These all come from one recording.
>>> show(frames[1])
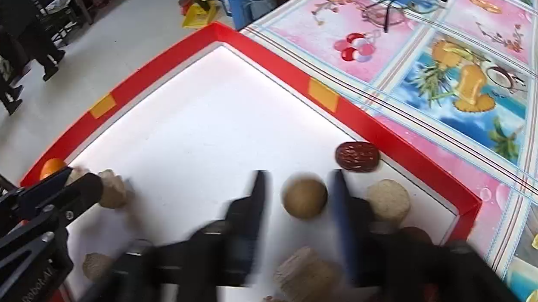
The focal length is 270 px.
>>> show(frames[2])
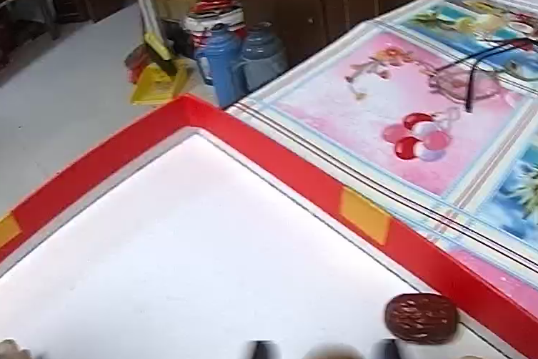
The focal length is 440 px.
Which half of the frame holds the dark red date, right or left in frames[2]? Right.
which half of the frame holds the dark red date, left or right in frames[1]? Right.
